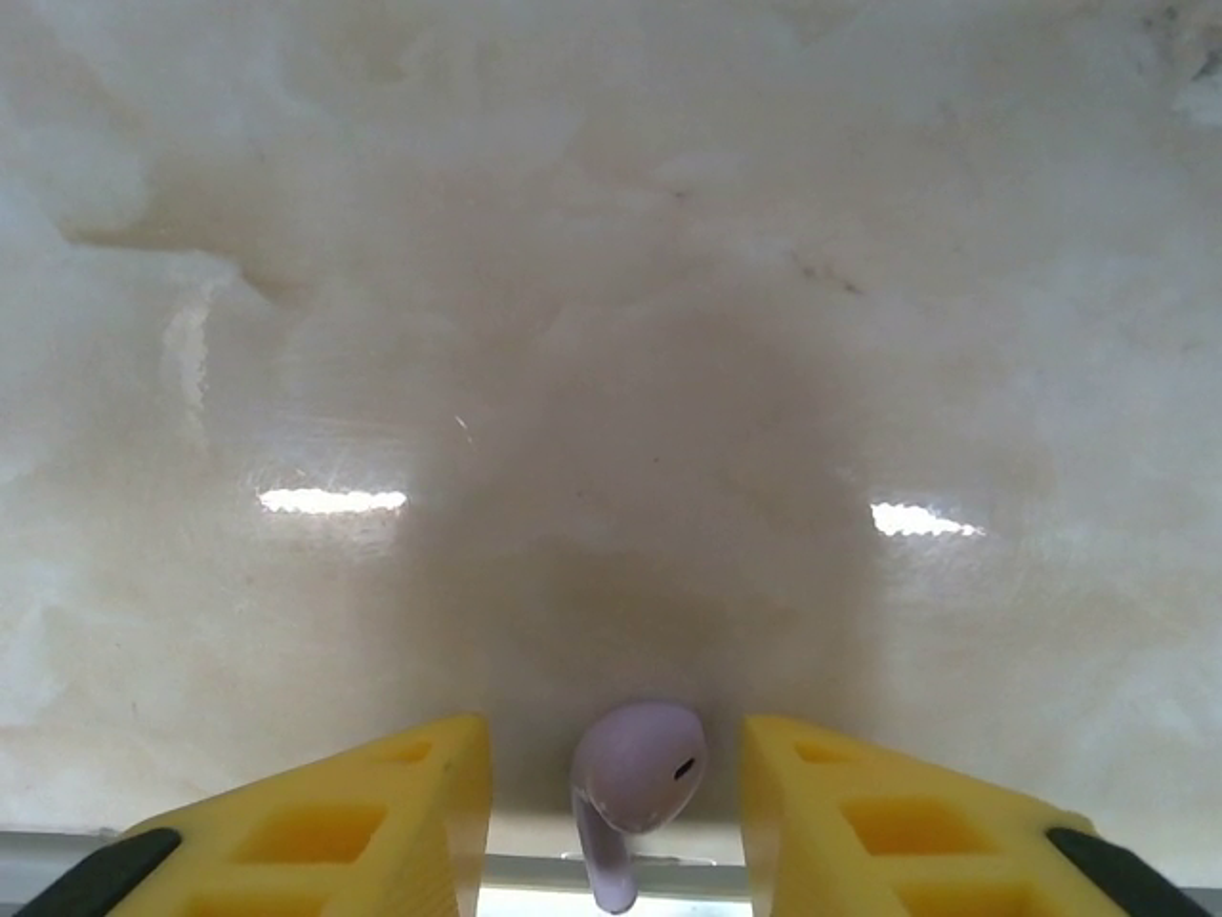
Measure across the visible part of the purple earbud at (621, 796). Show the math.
Real size ≈ 1.4 cm
Endpoints: (571, 769), (667, 821)
Size in pixels = √((667 - 571)² + (821 - 769)²) = 109 px
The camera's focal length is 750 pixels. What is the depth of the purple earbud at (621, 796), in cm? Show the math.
Distance = focal length × real size / size in pixels = 750 × 1.4 / 109 = 9.6 cm
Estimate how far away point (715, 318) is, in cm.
8.1
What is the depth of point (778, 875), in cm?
7.5
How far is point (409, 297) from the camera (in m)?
0.083
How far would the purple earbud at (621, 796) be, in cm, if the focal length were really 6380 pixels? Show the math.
Distance = focal length × real size / size in pixels = 6380 × 1.4 / 109 = 81.9 cm
